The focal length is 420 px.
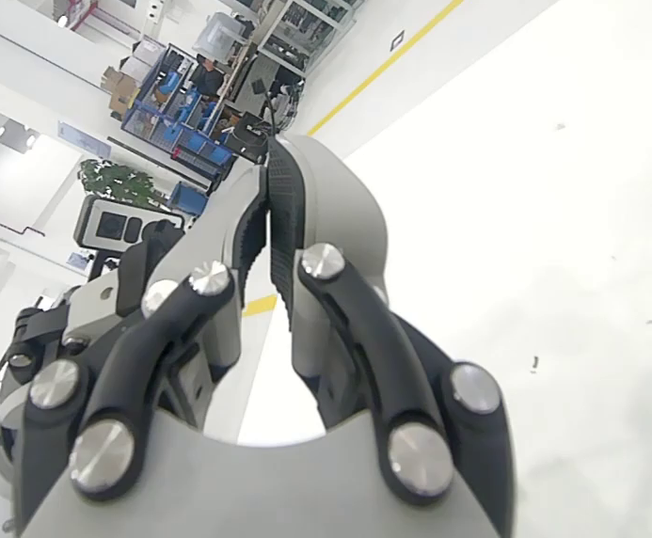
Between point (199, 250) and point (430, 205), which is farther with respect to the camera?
point (430, 205)

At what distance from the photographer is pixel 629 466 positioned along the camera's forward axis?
28.6cm

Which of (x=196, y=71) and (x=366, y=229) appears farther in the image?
(x=196, y=71)

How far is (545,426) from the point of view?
12.94 inches

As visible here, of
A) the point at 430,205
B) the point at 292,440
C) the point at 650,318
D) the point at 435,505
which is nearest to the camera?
the point at 435,505

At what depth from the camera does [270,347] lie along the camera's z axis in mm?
717

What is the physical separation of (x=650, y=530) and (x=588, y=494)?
0.100 feet

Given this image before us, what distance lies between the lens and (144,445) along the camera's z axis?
0.066 m

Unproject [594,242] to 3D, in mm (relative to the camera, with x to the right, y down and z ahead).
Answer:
(188, -25, 334)

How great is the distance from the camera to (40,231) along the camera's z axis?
231.21 inches

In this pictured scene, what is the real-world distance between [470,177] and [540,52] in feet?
0.500

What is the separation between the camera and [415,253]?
0.501 m

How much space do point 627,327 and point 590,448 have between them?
74mm

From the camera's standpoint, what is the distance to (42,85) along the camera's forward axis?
354.4 centimetres

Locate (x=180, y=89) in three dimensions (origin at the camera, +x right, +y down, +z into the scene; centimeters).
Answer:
(-153.0, -186.1, 395.0)

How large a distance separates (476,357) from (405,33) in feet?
8.692

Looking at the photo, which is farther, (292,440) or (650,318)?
(292,440)

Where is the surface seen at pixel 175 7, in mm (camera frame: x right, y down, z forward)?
(-2066, -3580, 4889)

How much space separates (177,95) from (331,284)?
4.545 metres

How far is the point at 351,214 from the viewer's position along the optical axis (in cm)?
10.5

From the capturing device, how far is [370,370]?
0.080 meters

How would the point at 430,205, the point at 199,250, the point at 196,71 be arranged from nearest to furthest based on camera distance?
the point at 199,250
the point at 430,205
the point at 196,71
